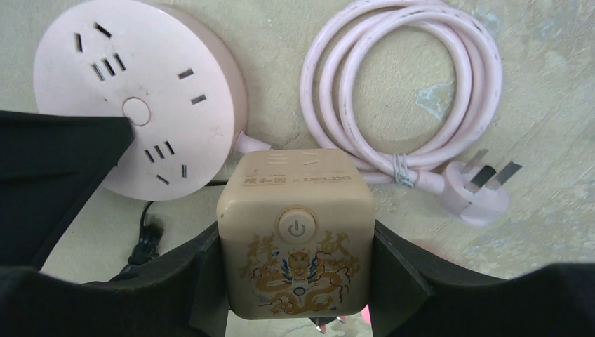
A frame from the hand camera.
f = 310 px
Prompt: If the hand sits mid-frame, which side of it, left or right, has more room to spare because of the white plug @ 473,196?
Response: left

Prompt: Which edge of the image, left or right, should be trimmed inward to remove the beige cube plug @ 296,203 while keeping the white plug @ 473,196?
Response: left

